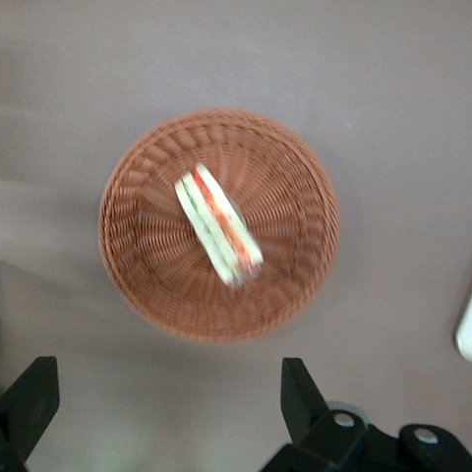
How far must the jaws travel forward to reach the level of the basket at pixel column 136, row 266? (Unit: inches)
About 13.6 in, forward only.
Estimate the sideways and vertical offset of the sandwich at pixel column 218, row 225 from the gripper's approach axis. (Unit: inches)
Move 1.3 in to the right and 1.0 in up.
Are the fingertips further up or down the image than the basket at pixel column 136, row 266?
In the image, the fingertips appear further down.
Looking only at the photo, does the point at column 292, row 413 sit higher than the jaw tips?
No.
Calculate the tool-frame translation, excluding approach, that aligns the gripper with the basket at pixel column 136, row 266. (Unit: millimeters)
In the gripper's frame, pointing the fingers straight at the basket at pixel column 136, row 266 calls for a shift of 73 mm to the left and 40 mm down.
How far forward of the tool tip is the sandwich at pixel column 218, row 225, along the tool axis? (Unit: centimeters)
Roughly 26.5 cm ahead of the tips.
